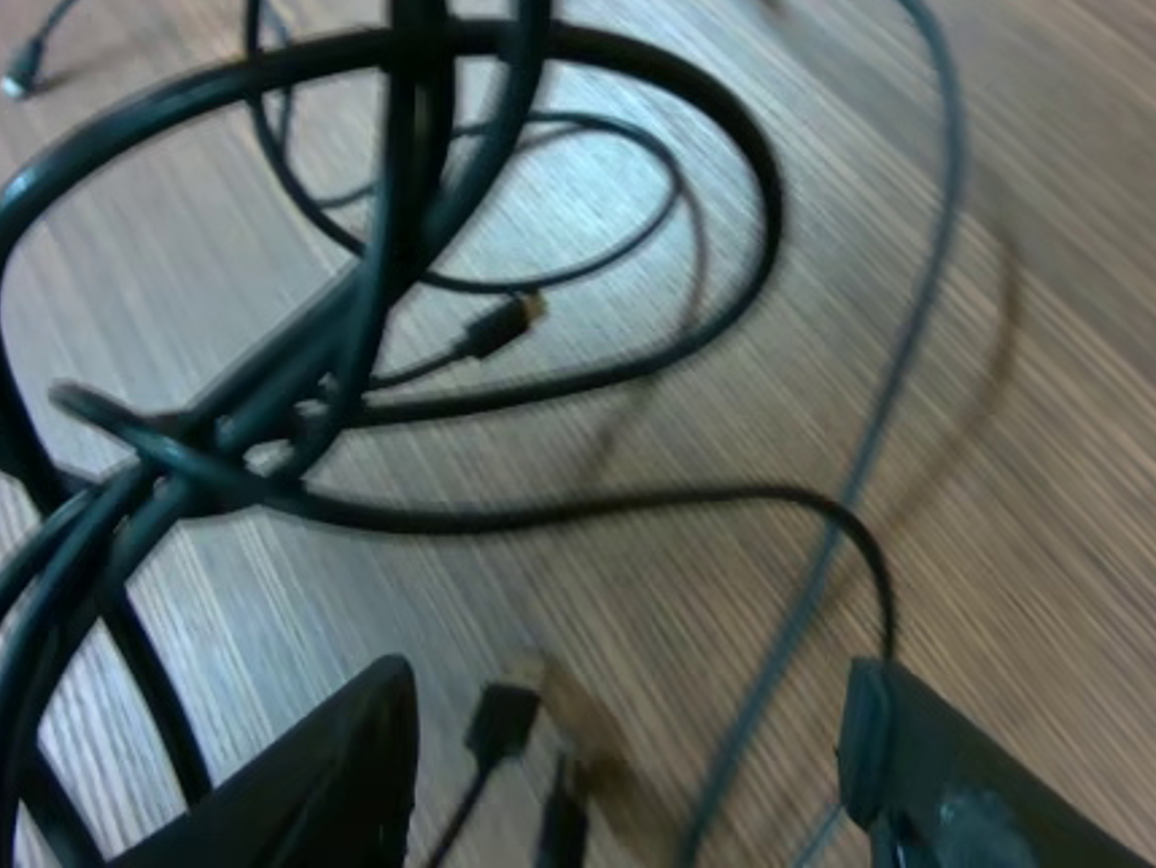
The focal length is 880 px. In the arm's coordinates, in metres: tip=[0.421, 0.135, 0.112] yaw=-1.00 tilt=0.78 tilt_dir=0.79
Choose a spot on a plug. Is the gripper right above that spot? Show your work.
Plug: pixel (20, 76)
Spot straight below the gripper: (751, 690)
Error right in the image ≈ -0.285 m
Error up in the image ≈ 0.227 m
Image right, in the arm's axes = (cos(yaw), sin(yaw)) = (cos(-1.00), sin(-1.00)) = (0.540, -0.841)
Image up, in the arm's axes = (-sin(yaw), cos(yaw)) = (0.841, 0.540)
Move = error right × image right + error up × image up = -0.285 × (0.540, -0.841) + 0.227 × (0.841, 0.540) = (0.037, 0.362) m
New position = tip + move = (0.421, 0.135) + (0.037, 0.362) = (0.458, 0.497) m
Distance to move = √(0.037² + 0.362²) = 0.364 m
Lined up (within 0.02 m)? 0.364 ≥ 0.02, so no
